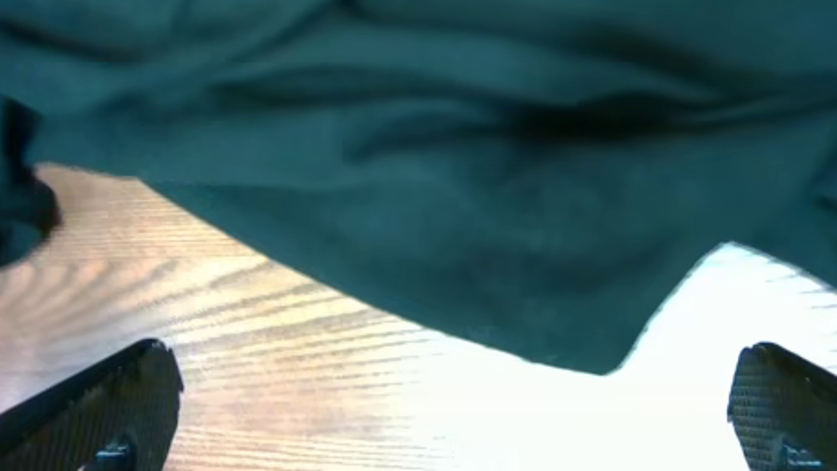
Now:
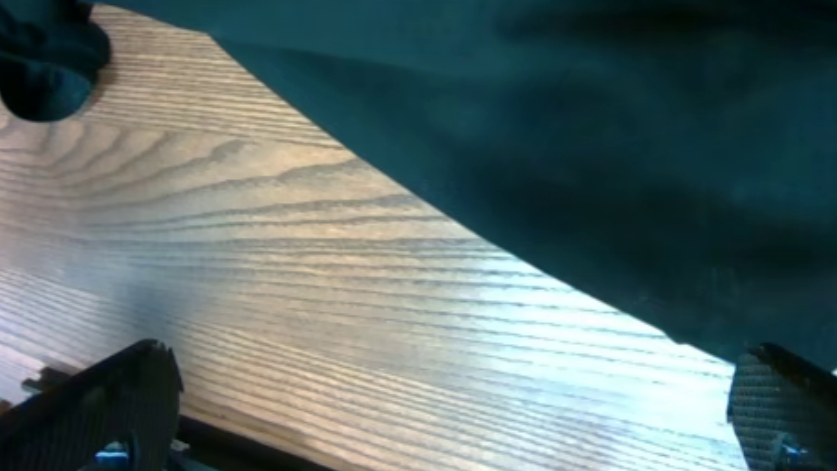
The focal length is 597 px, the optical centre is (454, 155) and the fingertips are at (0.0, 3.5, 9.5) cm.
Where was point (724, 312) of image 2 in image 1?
[542, 330]
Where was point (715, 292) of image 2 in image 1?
[533, 316]
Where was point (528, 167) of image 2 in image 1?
[393, 247]
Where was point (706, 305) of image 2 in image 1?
[529, 327]
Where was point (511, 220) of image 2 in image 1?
[389, 288]
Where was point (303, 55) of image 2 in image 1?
[213, 187]
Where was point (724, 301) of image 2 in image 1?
[541, 322]
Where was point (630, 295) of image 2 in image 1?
[480, 330]
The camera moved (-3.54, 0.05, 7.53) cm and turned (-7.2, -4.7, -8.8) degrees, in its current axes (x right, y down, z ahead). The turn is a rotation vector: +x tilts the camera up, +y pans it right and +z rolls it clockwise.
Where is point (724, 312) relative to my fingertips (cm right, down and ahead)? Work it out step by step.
Match in image 1: (542, 330)
Lens distortion: small
Corrected for the turn = (542, 330) rotated by (7.2, 4.7, 8.8) degrees = (567, 268)
Parallax in x = 567 − 724 = -157 px
Pixels from centre = 567 − 454 = 113 px
Depth = (focal length × move right − pixels from centre × move ahead) / parallax = (597 × (-3.54) − 113 × 7.53) / (-157) = (-2113.38 − 850.89) / (-157) = -2964.27 / (-157) = 18.9 cm
Right of the camera = (x − centre x) × depth / focal length = (724 − 454) × 18.9 / 597 = 8.5 cm
Down from the camera = (y − centre y) × depth / focal length = (312 − 155) × 18.9 / 597 = 5.0 cm
From the fingertips = (right, down, depth) − fingertips = (8.5, 5.0, 18.9) − (0.0, 3.5, 9.5) = (8.5, 1.5, 9.4) cm
Is that point where the fingertips would close? no
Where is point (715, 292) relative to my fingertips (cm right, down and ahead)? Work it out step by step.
Match in image 1: (533, 316)
Lens distortion: small
Corrected for the turn = (533, 316) rotated by (7.2, 4.7, 8.8) degrees = (561, 253)
Parallax in x = 561 − 715 = -154 px
Pixels from centre = 561 − 454 = 107 px
Depth = (focal length × move right − pixels from centre × move ahead) / parallax = (597 × (-3.54) − 107 × 7.53) / (-154) = (-2113.38 − 805.71) / (-154) = -2919.09 / (-154) = 19.0 cm
Right of the camera = (x − centre x) × depth / focal length = (715 − 454) × 19.0 / 597 = 8.3 cm
Down from the camera = (y − centre y) × depth / focal length = (292 − 155) × 19.0 / 597 = 4.4 cm
From the fingertips = (right, down, depth) − fingertips = (8.3, 4.4, 19.0) − (0.0, 3.5, 9.5) = (8.3, 0.9, 9.5) cm
Is that point where the fingertips would close? no
